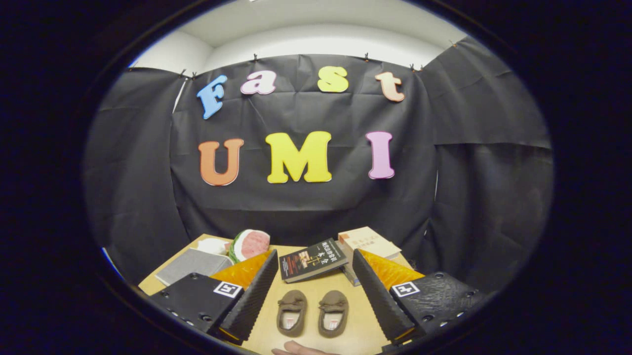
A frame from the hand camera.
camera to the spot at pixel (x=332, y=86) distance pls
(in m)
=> 0.870
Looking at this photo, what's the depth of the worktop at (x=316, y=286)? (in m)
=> 0.470
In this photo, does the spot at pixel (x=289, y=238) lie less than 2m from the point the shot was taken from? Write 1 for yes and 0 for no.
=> 1
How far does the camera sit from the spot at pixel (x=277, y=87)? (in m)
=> 0.846
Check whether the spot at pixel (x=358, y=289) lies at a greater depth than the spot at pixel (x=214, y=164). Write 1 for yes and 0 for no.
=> 0
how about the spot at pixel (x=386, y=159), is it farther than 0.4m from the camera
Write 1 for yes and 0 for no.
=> 1
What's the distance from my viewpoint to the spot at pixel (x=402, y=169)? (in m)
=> 0.897
